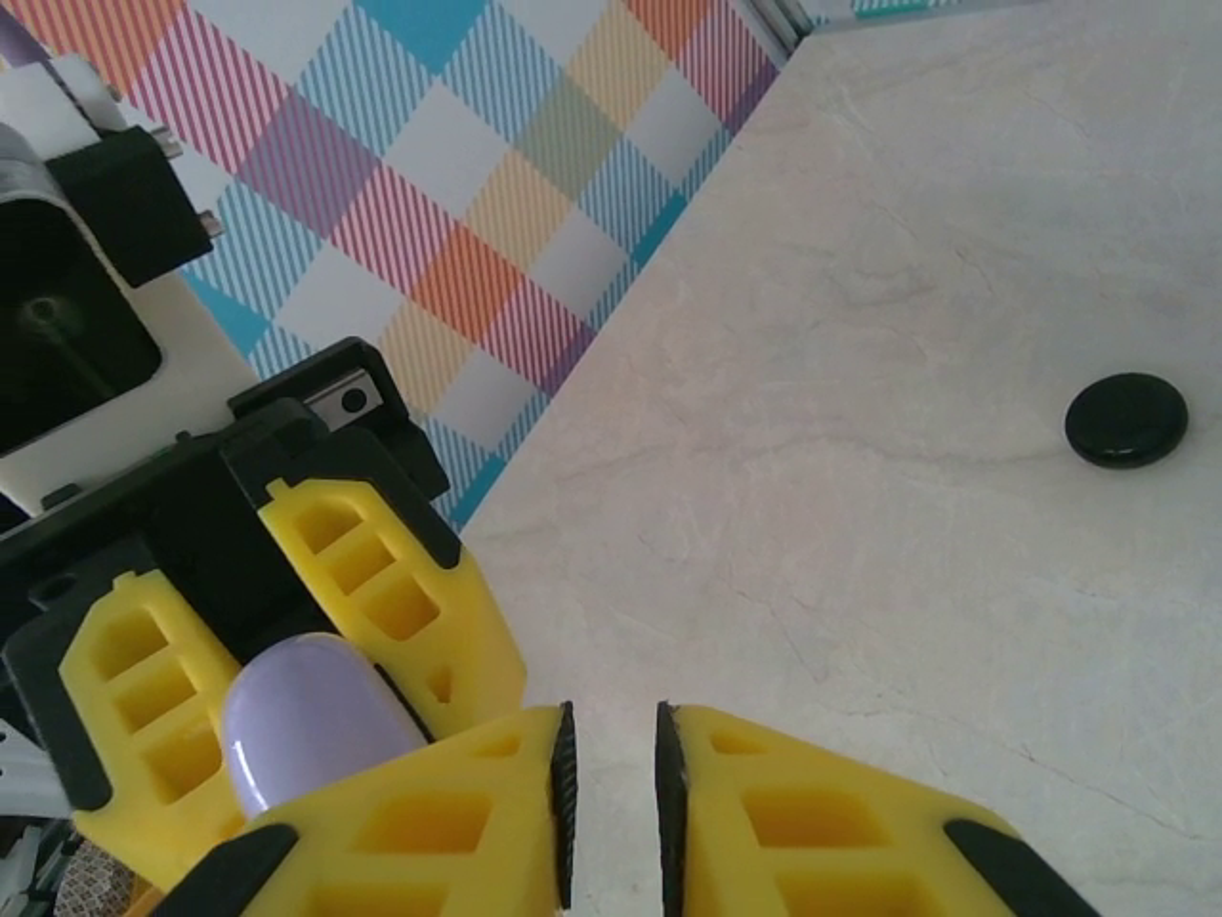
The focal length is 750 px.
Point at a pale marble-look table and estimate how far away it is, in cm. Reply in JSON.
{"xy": [917, 287], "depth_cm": 50.2}
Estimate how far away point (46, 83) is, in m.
0.127
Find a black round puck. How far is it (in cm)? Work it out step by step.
Position in the image: (1127, 421)
Edges: (1126, 373), (1126, 469)
Size in pixels = 469 - 373 = 96 px
Physical size ≈ 4.8 cm
Distance from the camera = focal length × physical size / size in pixels = 750 × 4.8 / 96 = 37.5 cm
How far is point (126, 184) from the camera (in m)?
0.119
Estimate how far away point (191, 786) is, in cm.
11.1
